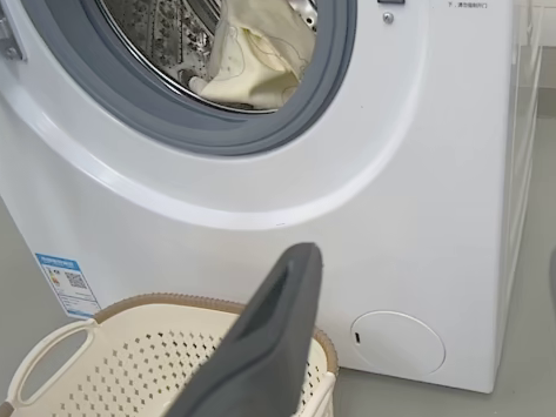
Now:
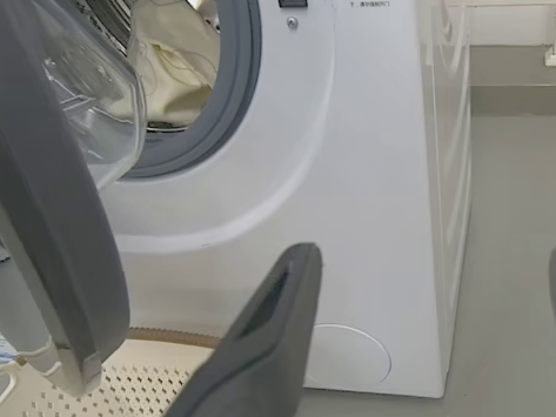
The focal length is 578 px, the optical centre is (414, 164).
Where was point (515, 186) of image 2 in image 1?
out of view
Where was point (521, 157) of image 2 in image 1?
out of view
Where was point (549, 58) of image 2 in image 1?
out of view
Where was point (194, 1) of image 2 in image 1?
out of view
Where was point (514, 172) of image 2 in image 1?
out of view
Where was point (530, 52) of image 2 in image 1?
out of view
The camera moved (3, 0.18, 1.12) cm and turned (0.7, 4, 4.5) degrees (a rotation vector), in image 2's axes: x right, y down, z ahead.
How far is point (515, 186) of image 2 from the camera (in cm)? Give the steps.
Match in image 1: out of view, so can't triangulate
Estimated depth: about 98.1 cm
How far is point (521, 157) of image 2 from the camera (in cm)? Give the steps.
Match in image 1: out of view, so can't triangulate
Estimated depth: about 106.8 cm
